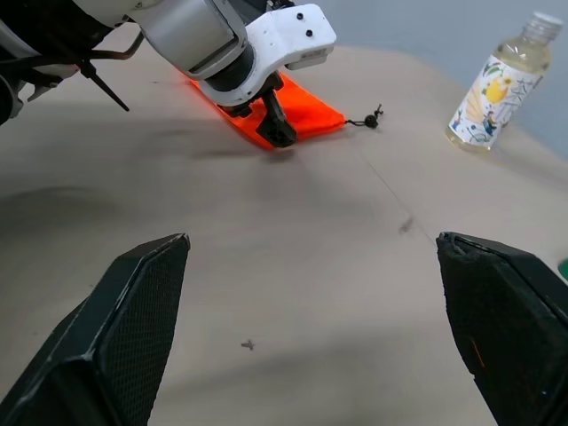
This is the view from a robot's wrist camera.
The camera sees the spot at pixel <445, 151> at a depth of 482 mm.
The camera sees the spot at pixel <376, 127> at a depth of 485 mm.
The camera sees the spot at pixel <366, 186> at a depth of 380 mm.
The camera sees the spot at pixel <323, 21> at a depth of 294 mm.
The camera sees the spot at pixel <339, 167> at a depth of 394 mm.
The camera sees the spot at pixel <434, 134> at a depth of 511 mm.
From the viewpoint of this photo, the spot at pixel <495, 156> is 501 mm away.
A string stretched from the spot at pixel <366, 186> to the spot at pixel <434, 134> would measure 205 mm.
